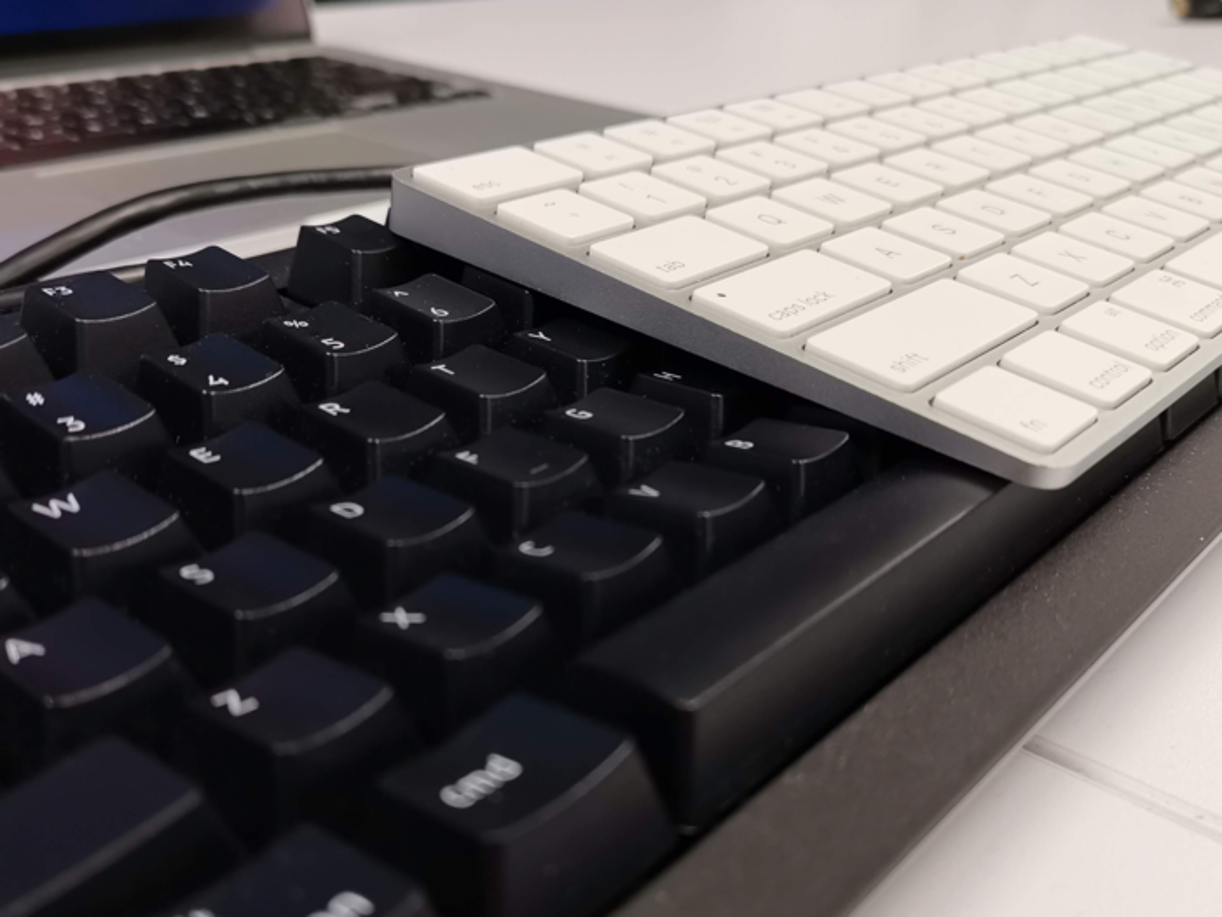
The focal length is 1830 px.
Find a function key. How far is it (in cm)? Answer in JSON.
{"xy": [212, 294], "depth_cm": 22.4}
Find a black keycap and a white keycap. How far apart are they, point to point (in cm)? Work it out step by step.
Black keycap: pixel (288, 736), depth ≈ 15.7 cm
White keycap: pixel (920, 334), depth ≈ 21.6 cm
Offset across the image ≈ 7.5 cm
Depth offset = 21.6 - 15.7 = 5.9 cm
Total distance = √(offset across the image² + depth offset²) = √(7.5² + 5.9²) = 9.5 cm
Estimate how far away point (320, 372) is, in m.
0.213
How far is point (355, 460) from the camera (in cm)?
19.5
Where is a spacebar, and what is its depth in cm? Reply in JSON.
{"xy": [791, 636], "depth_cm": 17.3}
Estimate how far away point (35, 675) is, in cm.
16.1
